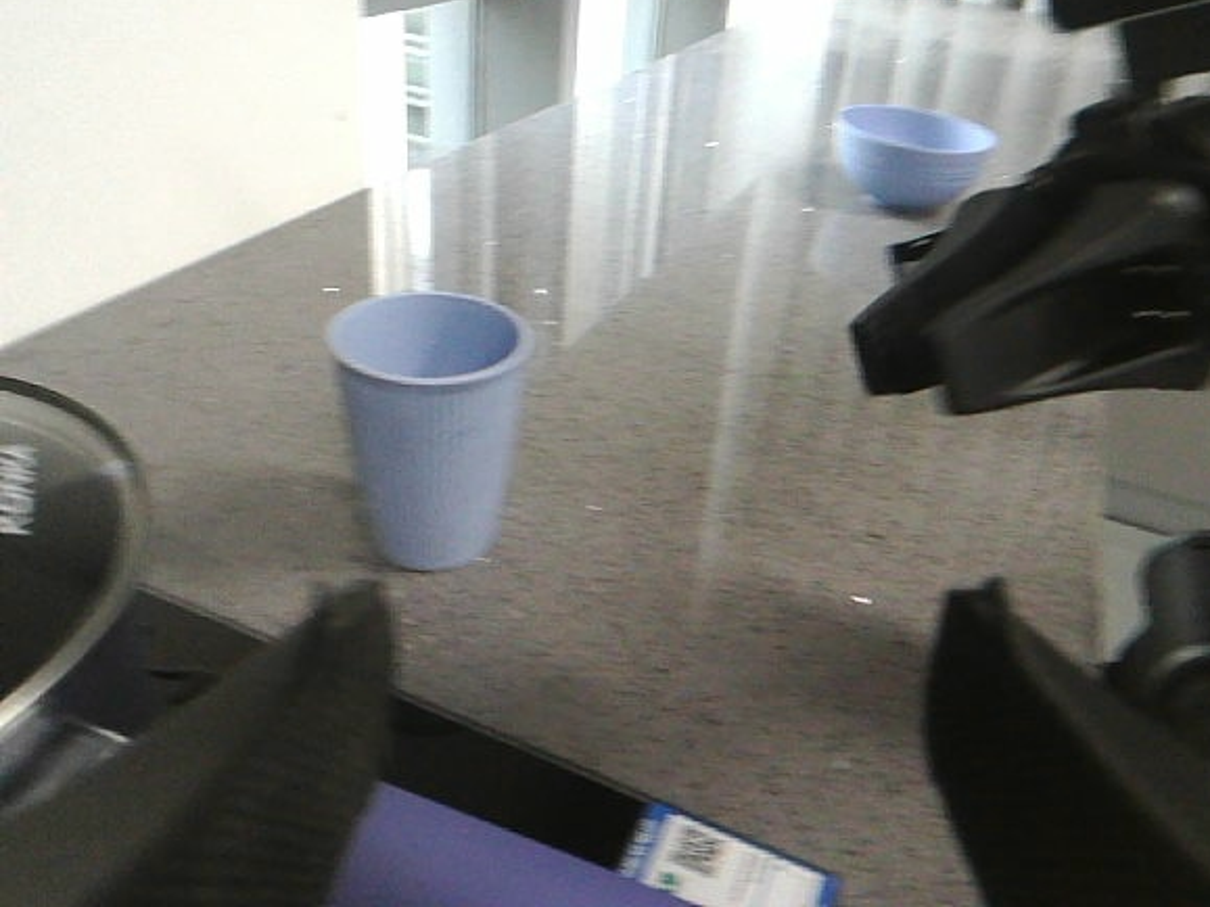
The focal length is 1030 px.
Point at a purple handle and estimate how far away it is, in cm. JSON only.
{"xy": [483, 872], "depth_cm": 26.5}
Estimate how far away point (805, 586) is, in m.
0.49
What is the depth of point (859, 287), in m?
0.82
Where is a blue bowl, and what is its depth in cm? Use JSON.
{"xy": [914, 153], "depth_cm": 93.2}
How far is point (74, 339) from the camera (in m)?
0.60
